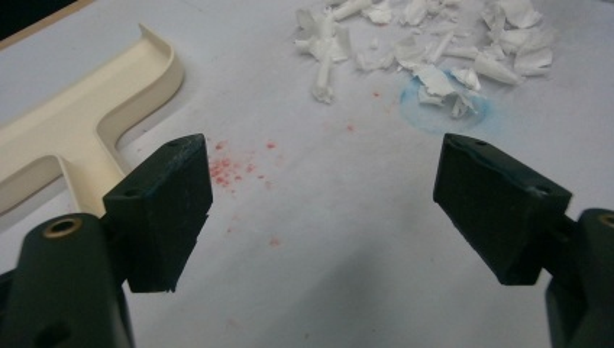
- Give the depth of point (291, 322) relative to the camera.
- 4.9 inches
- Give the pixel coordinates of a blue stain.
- (442, 109)
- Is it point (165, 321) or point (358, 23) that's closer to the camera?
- Point (165, 321)
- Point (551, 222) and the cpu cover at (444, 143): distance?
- Not found
